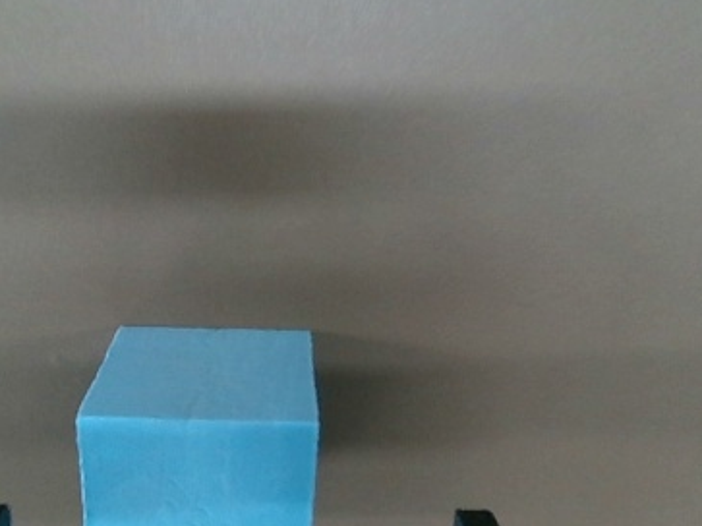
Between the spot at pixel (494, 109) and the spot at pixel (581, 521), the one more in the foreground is the spot at pixel (494, 109).
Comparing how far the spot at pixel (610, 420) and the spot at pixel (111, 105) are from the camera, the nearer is the spot at pixel (111, 105).
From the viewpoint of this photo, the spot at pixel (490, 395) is 26 centimetres away.
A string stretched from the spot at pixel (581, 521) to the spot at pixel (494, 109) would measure 15 centimetres.
